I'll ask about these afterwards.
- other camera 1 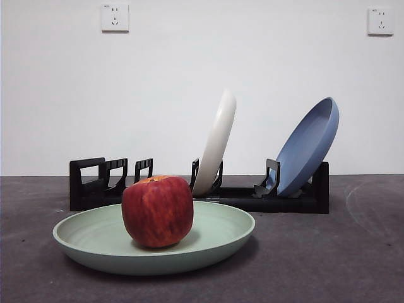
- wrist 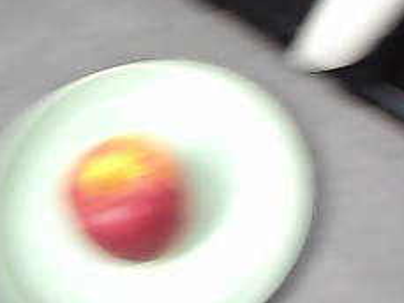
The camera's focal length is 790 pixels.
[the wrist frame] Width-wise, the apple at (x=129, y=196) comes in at 67 millimeters.
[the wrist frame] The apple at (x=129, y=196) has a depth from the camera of 443 millimeters.
